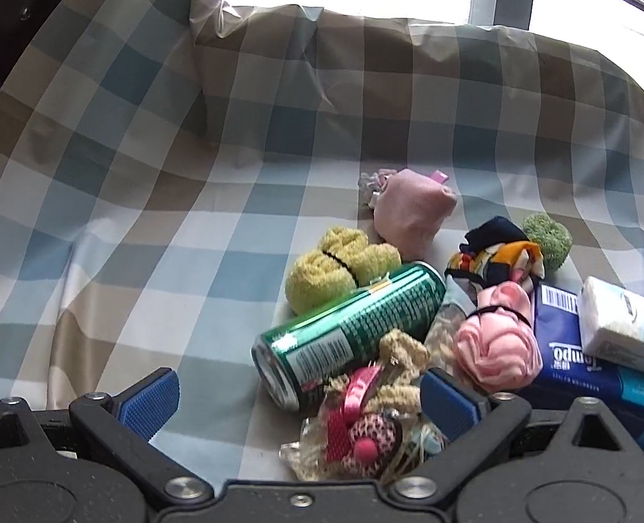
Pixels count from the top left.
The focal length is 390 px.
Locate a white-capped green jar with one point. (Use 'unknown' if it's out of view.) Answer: unknown
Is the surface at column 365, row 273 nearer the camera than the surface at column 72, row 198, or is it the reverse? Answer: The surface at column 365, row 273.
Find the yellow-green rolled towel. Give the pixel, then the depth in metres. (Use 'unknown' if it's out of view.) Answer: column 336, row 267, 0.291 meters
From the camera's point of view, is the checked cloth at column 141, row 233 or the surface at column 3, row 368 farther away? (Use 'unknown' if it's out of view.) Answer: The checked cloth at column 141, row 233.
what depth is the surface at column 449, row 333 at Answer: 0.242 meters.
